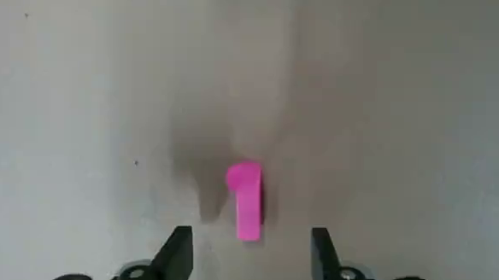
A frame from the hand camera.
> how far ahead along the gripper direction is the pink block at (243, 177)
7 mm
